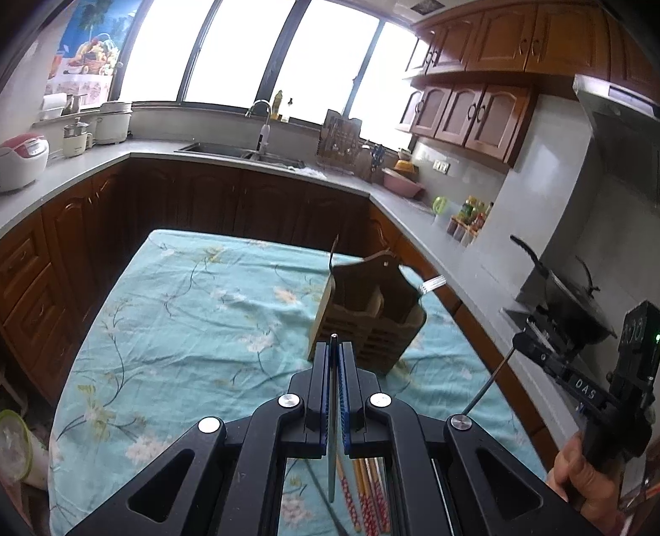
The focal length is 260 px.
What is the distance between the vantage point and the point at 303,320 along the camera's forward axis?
0.468 m

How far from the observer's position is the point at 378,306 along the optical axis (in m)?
0.352

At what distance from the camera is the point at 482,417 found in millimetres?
369

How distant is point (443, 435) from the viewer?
59mm

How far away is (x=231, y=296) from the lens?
463 mm

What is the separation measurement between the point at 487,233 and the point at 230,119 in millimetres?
1745

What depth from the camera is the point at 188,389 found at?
0.926ft

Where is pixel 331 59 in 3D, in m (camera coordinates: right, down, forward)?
(0.009, -1.604, 1.529)

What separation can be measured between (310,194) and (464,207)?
89.4 centimetres

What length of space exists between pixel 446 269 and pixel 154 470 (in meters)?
0.866

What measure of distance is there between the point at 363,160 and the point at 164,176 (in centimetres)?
129.4

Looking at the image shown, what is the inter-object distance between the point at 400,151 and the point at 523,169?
127.8cm

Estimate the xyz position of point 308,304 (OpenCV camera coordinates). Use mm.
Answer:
(-43, 72, 514)

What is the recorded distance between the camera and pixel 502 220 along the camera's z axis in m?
0.912

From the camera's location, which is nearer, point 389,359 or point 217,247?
point 389,359

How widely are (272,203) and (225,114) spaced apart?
85.7cm

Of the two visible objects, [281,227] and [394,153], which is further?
[394,153]

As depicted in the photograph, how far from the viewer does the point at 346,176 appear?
65.96 inches

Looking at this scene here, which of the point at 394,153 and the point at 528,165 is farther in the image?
the point at 394,153

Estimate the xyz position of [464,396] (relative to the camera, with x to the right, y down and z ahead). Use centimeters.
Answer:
(25.9, 24.4, 40.9)

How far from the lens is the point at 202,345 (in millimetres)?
351

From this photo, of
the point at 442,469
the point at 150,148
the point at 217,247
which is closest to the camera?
the point at 442,469

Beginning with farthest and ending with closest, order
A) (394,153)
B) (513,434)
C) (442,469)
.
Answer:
(394,153) > (513,434) > (442,469)
